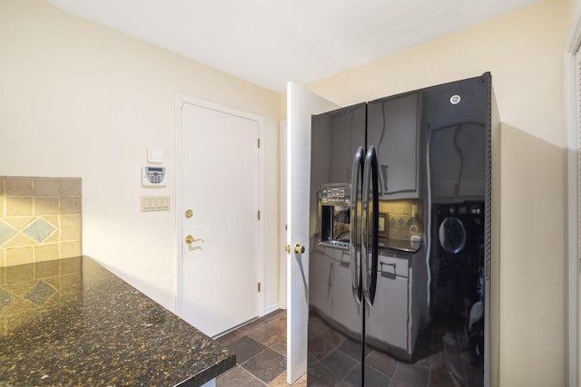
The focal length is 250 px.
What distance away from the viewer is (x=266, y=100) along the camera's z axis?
2582mm

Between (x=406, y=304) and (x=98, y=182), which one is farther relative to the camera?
(x=98, y=182)

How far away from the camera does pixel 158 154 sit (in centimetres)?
181

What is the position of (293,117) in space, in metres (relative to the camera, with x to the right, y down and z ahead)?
(0.02, -0.49, 1.58)

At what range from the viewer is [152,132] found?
181 centimetres

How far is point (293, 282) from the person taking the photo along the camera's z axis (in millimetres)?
1621

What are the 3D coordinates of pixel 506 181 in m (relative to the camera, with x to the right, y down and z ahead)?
(1.29, -0.07, 1.49)

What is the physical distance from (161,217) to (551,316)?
8.12ft

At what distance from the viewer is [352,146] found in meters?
1.32

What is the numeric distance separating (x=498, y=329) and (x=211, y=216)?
2.10m

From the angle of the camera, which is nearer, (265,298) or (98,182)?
(98,182)

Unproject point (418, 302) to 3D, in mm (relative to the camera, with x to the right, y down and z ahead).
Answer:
(568, 485, 1108)

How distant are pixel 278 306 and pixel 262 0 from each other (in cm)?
266

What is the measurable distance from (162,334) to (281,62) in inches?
80.9

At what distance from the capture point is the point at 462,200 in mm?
1013

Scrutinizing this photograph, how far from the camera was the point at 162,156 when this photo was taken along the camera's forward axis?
72.1 inches

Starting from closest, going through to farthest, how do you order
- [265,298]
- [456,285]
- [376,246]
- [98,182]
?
1. [456,285]
2. [376,246]
3. [98,182]
4. [265,298]

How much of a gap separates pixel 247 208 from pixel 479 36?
7.00ft

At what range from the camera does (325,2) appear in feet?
4.60

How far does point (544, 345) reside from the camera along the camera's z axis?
1.36 meters

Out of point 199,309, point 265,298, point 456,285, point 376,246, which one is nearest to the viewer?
point 456,285

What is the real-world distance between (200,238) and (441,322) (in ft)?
5.66

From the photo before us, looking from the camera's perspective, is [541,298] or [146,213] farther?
[146,213]
